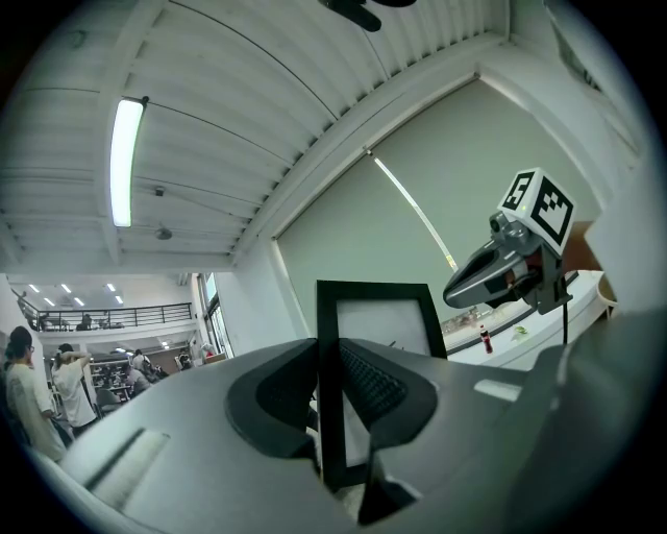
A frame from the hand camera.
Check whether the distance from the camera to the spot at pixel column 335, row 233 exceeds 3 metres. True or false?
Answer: false
